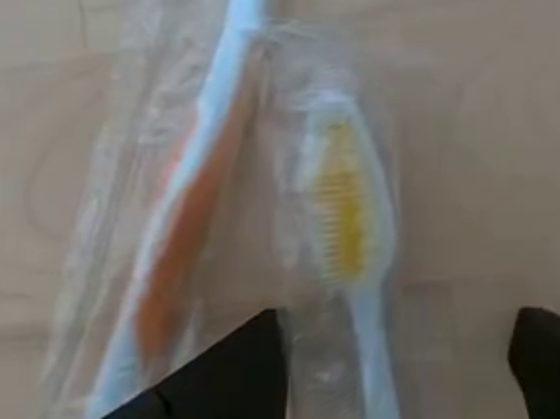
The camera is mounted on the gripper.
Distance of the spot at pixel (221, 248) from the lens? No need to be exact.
11 cm, roughly.
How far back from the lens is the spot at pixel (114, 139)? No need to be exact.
It's roughly 11 cm from the lens.
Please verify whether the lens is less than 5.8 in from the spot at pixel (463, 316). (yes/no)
yes
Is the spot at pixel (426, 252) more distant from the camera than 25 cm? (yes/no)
no
